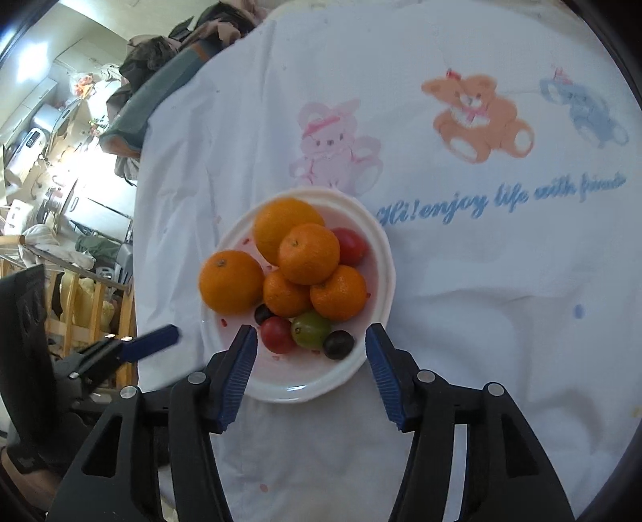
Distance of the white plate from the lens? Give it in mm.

Somewhere near 176 mm.

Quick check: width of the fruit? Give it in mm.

Just about 43 mm.

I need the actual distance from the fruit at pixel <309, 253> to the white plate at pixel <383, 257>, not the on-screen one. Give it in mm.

Best guess: 56 mm.

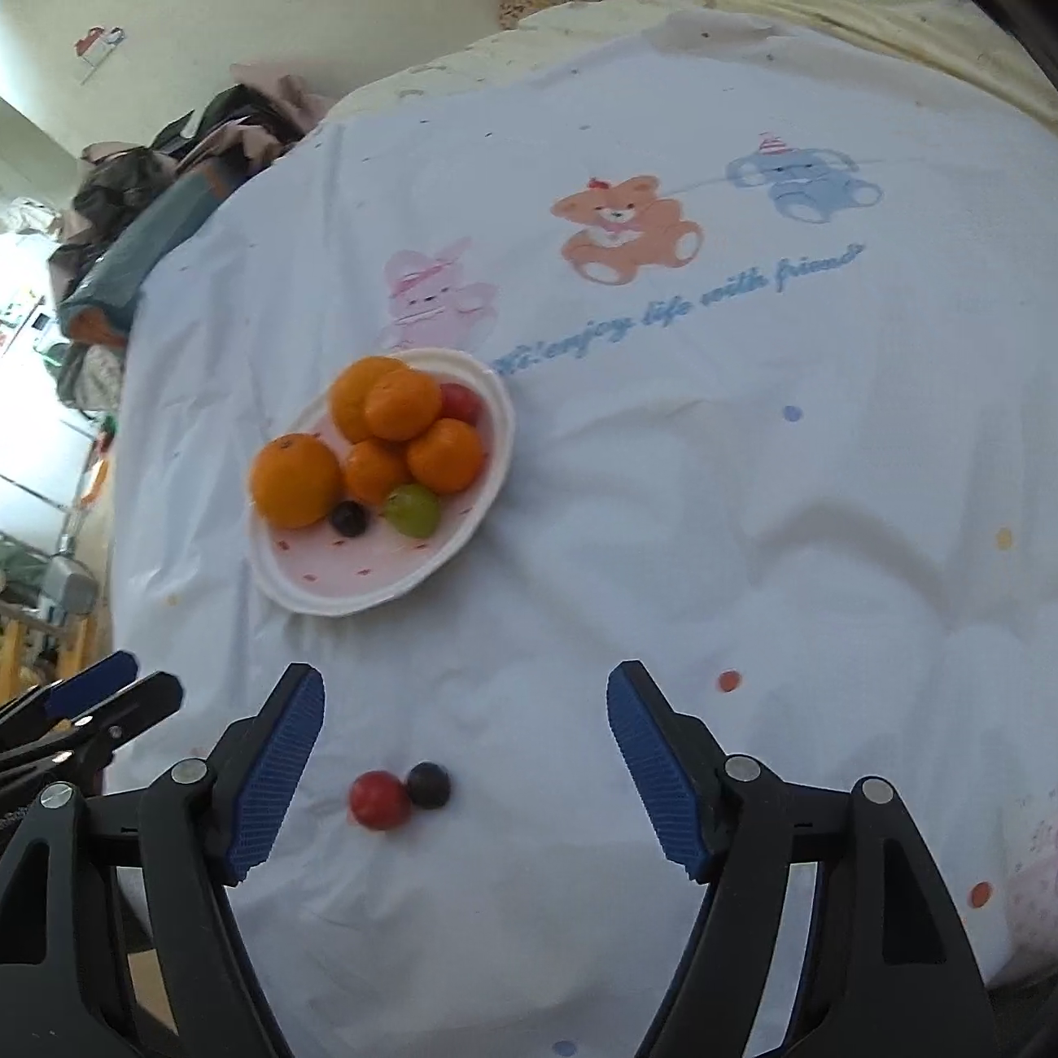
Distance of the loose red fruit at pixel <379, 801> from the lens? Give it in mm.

Somewhere near 211 mm.

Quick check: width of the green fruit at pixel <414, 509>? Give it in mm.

Just about 33 mm.

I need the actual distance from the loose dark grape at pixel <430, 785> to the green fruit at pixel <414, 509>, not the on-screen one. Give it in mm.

Best guess: 145 mm.

